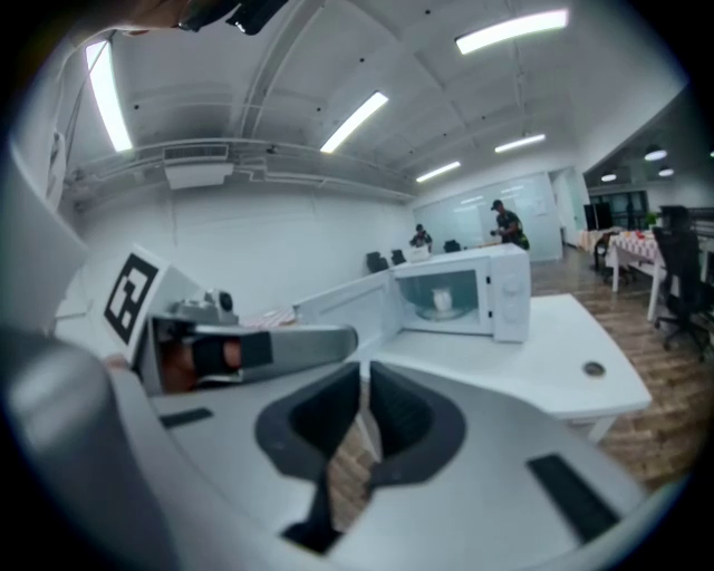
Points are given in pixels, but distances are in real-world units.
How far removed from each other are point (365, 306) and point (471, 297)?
0.46 metres

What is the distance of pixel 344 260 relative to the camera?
12.412ft

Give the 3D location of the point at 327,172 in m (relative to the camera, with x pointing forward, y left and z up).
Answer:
(3.314, 0.750, 2.421)

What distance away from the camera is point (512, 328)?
353 millimetres

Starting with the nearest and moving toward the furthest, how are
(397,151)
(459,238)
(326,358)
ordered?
(326,358) → (397,151) → (459,238)

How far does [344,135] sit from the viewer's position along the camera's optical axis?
1.93m

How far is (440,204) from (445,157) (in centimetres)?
148.2

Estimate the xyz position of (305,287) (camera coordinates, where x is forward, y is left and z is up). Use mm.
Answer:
(3175, 1092, -115)

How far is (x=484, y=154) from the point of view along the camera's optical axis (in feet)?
11.60

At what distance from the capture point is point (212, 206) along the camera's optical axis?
86.97 inches

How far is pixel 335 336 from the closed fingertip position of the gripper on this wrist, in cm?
2.0

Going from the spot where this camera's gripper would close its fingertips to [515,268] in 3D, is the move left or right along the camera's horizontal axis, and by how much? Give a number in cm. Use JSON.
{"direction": "right", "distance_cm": 38.2}

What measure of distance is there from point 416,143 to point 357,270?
145.04 inches

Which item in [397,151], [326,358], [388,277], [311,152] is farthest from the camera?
[397,151]

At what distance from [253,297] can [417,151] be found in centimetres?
534.9

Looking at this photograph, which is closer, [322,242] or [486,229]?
[322,242]

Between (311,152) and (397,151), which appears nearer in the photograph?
(311,152)

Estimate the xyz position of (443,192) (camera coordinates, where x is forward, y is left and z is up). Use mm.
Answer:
(4785, -2672, 2896)

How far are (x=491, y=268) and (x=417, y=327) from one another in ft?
1.10

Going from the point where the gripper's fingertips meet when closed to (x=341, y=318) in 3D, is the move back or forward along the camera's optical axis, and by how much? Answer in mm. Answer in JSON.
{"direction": "forward", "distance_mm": 363}

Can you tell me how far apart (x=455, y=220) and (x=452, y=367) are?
551.3 cm

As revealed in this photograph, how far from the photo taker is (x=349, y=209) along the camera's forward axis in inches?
159.29

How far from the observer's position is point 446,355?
430 millimetres

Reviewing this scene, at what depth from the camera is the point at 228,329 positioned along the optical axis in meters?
0.08

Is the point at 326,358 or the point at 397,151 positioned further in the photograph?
the point at 397,151

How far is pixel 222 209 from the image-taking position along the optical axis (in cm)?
232.0

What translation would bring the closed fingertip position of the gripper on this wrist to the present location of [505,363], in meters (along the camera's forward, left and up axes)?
(0.209, -0.366, -0.150)
